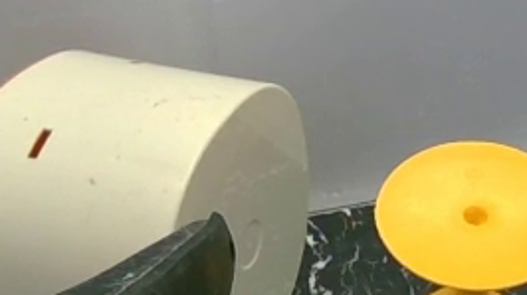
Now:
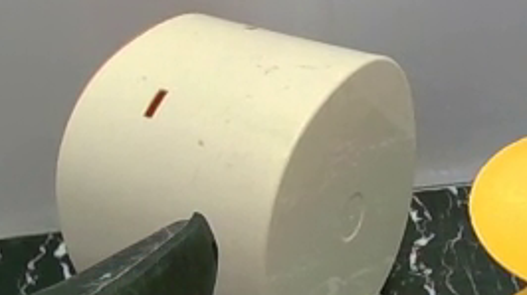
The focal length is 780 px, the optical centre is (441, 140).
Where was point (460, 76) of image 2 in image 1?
[347, 99]
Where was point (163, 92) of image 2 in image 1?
[47, 131]
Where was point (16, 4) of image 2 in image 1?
out of view
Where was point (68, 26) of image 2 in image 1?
out of view
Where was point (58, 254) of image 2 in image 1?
out of view
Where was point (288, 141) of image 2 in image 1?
[183, 173]
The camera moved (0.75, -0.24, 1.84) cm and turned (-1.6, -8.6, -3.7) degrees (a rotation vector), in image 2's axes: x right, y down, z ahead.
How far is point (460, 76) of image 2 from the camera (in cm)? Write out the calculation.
Same point in image 1: (347, 99)
Lens distortion: small
With the camera's turn undone = (347, 99) rotated by (1.6, 8.6, 3.7) degrees = (468, 75)
Parallax in x = 468 − 460 = 8 px, too small to triangulate
Estimated depth ≈ 78.2 cm
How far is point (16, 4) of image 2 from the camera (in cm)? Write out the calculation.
Same point in image 1: out of view, so can't triangulate
Estimated depth ≈ 66.7 cm
